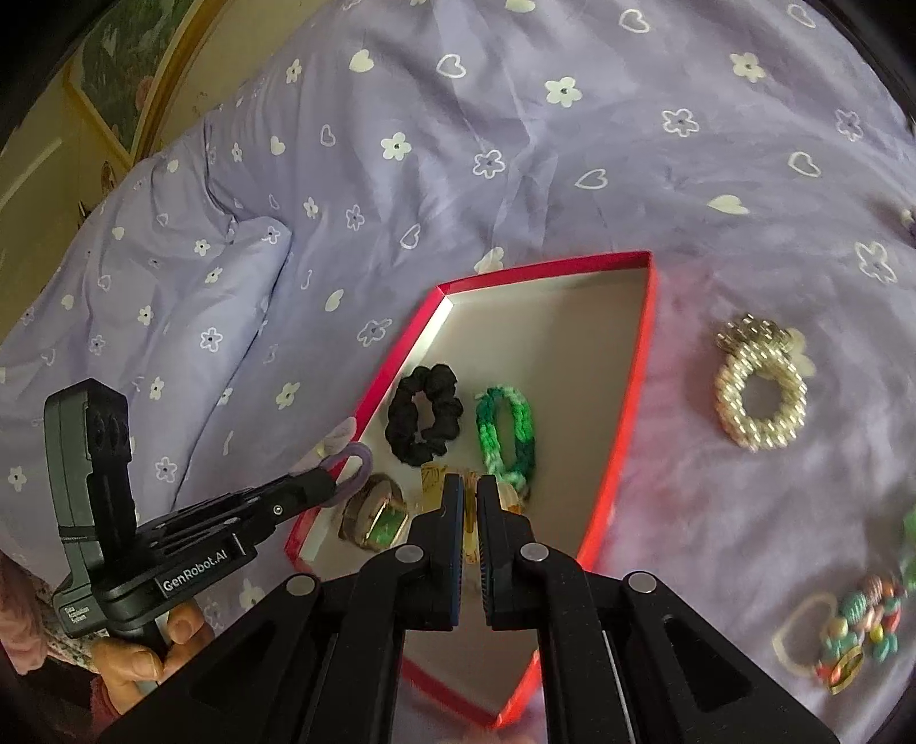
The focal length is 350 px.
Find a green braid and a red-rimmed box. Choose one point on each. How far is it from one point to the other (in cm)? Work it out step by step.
Green braid: at (522, 427), depth ≈ 20.2 cm
Red-rimmed box: at (564, 332), depth ≈ 23.7 cm
Offset across the image ≈ 7.2 cm
Depth offset = 23.7 - 20.2 = 3.5 cm
Distance = √(offset across the image² + depth offset²) = √(7.2² + 3.5²) = 8.0 cm
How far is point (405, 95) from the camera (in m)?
0.337
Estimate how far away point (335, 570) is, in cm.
22.1
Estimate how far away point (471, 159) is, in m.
0.376
